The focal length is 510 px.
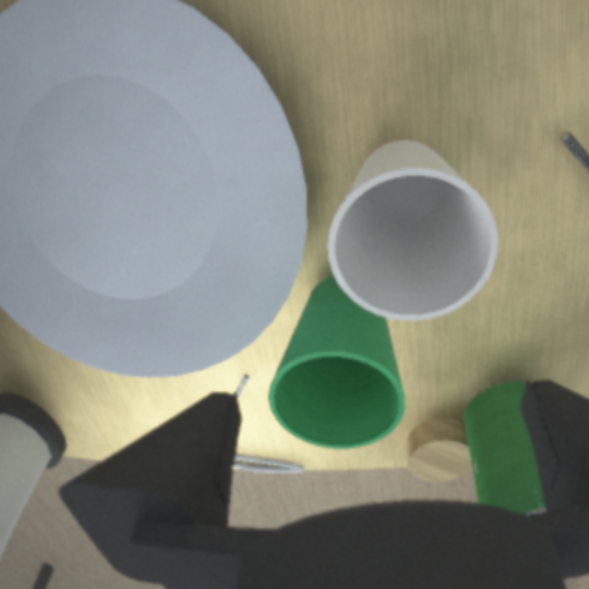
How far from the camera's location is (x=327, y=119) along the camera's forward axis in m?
0.269

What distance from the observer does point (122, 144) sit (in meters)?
0.290

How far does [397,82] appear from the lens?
25.2cm

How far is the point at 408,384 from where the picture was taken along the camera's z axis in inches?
14.25

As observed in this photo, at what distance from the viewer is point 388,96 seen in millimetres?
258

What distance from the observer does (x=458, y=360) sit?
1.131 feet

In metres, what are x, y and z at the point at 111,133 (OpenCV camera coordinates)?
(-0.113, -0.094, 0.287)

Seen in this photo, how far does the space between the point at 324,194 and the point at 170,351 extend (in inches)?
6.10

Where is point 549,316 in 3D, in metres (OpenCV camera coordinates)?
(0.171, 0.017, 0.316)

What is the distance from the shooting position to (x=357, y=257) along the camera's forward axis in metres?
0.246

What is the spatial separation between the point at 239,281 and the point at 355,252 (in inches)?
3.86

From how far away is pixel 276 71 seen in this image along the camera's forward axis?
25.9 cm

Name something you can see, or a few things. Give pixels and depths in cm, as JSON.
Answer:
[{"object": "cylinder", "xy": [438, 451], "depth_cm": 36.4}, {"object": "can", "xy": [503, 449], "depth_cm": 29.8}, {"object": "cup", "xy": [338, 384], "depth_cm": 30.9}, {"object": "plate", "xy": [122, 180], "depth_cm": 30.2}]
